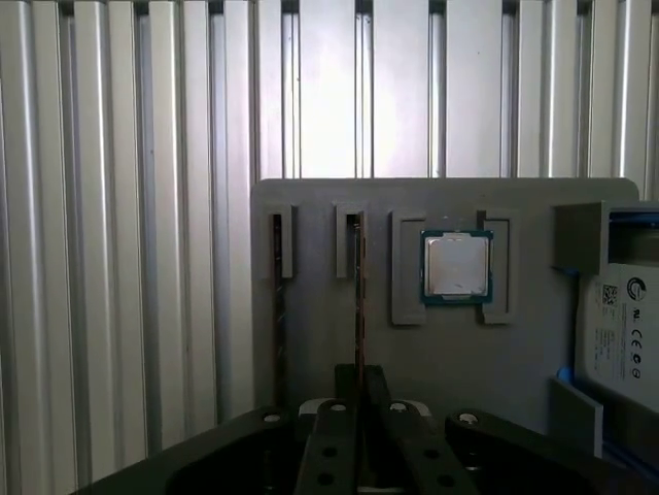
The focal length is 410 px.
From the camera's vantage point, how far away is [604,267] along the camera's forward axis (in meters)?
0.175

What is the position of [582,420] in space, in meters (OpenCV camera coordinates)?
(0.119, 0.079, 0.190)

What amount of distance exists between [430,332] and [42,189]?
8.74 inches

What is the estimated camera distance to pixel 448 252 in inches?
7.93

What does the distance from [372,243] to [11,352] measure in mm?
207

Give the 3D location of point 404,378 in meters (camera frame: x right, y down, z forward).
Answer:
(0.039, 0.067, 0.216)

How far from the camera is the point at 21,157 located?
0.216 m

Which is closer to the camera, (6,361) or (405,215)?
(405,215)

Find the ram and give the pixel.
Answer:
(358,298)

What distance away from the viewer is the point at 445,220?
21.0cm

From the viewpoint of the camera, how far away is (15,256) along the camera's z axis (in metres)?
0.219

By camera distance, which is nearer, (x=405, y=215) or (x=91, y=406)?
(x=405, y=215)

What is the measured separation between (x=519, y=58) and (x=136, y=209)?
0.723 ft

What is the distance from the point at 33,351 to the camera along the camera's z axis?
222 mm

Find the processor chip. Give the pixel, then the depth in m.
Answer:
(456,265), 0.202 m

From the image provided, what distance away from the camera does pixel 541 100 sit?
216mm

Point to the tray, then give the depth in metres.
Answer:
(319, 331), 0.214 metres

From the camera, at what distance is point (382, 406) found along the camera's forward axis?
0.120 metres
